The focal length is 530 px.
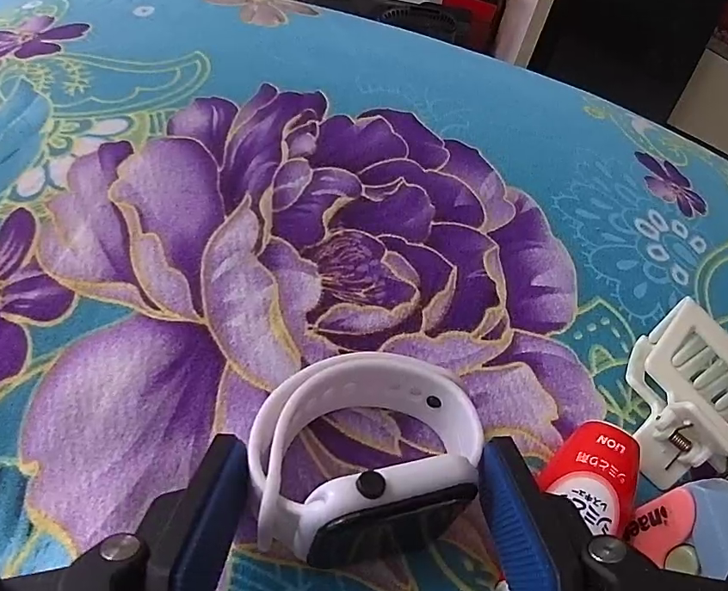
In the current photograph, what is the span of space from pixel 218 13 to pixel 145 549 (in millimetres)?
298

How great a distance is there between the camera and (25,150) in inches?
6.91

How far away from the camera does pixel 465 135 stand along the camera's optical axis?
23.4 centimetres

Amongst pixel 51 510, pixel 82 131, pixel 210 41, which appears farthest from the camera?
pixel 210 41

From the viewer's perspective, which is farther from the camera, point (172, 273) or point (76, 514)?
point (172, 273)

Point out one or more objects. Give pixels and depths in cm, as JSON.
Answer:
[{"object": "tube", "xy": [589, 465], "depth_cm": 12.3}, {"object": "clip", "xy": [701, 379], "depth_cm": 14.1}, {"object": "white smartwatch", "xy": [366, 475], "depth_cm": 9.7}]

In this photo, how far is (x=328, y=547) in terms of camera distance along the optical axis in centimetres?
9.9

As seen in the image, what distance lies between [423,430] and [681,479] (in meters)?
0.088

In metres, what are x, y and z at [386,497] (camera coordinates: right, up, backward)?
(0.004, -0.039, -0.096)

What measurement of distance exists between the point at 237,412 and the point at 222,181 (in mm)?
91

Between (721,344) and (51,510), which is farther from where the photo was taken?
(721,344)

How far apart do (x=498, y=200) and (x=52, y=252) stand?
168mm

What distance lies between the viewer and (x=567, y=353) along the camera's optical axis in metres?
0.167

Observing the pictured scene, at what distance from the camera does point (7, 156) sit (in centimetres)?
17.2

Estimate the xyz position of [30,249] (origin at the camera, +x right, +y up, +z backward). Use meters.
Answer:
(-0.109, 0.015, -0.147)

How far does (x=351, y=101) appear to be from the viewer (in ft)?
0.772

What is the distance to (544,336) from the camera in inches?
6.70

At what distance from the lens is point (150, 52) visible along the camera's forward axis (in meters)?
0.238
